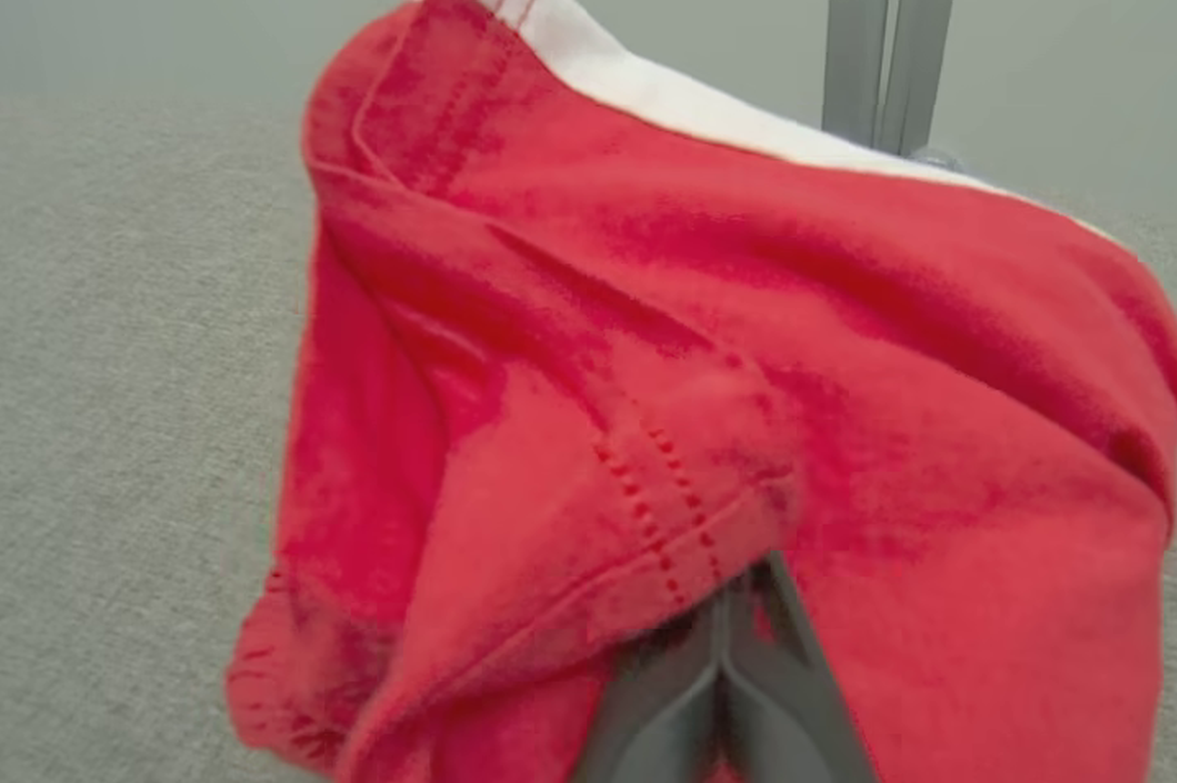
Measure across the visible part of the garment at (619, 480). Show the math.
Physical span ≈ 13.1 cm
Edges: (288, 435), (1160, 556)
Span in the image = √((1160 − 288)² + (556 − 435)²) = 880 px
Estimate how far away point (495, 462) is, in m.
0.101
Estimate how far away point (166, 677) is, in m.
0.144
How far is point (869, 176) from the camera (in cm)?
14.5
